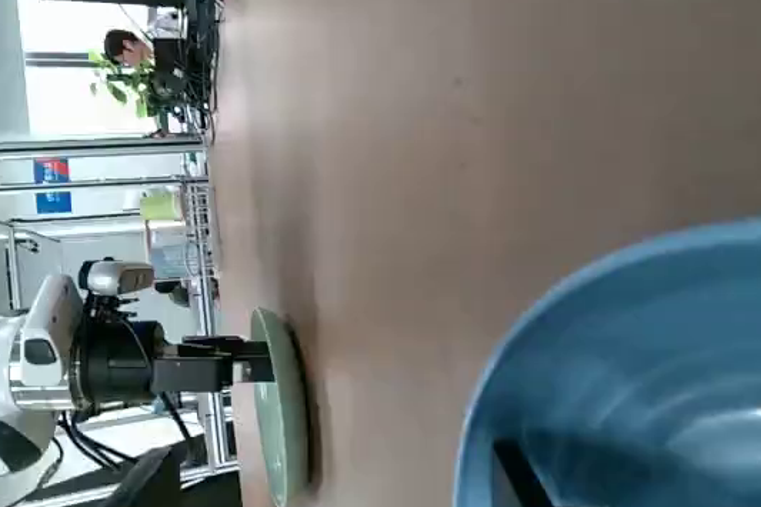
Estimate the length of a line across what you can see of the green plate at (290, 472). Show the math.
Physical size ≈ 17.5 cm
Edge pixels: (272, 313), (289, 502)
Apparent size = √((289 - 272)² + (502 - 313)²) = 190 px
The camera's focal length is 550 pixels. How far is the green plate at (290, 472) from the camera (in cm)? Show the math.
Distance = focal length · physical size / apparent size = 550 · 17.5 / 190 = 50.7 cm
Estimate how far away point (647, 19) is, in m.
0.111
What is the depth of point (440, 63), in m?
0.198
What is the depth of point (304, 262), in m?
0.448
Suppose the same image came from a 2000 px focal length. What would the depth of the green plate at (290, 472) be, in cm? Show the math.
Distance = focal length · physical size / apparent size = 2000 · 17.5 / 190 = 184.2 cm
